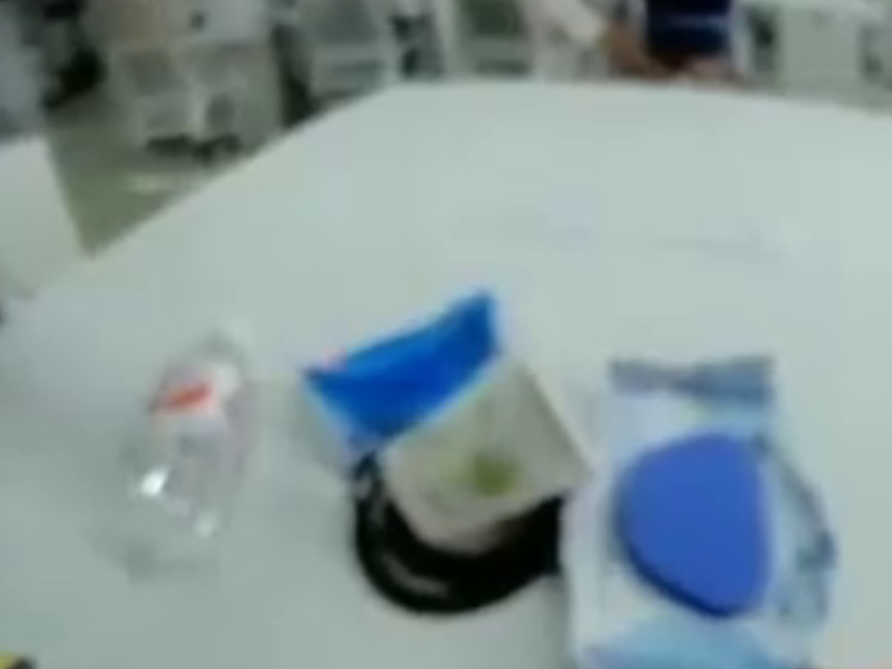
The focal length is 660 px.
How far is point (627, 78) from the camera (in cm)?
241.5
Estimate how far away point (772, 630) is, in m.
0.227
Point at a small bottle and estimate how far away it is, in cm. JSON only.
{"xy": [190, 450], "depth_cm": 32.9}
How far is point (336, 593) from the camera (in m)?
0.300
